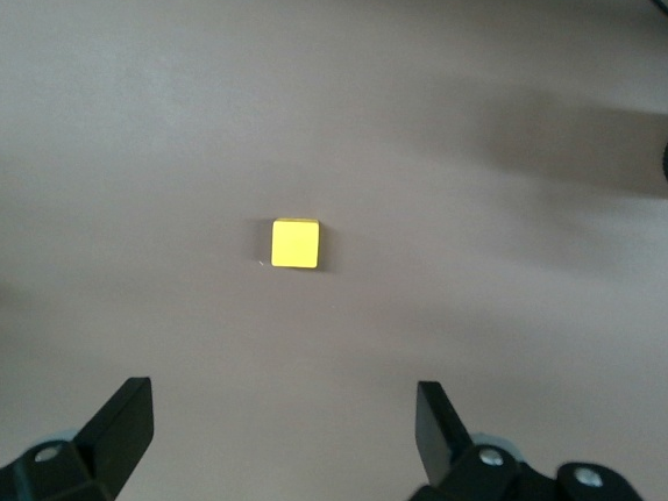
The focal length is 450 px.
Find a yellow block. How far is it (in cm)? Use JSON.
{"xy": [293, 235], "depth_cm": 49.0}
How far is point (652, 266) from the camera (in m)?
0.53
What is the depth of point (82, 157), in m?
0.53
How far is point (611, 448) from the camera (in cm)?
54.8
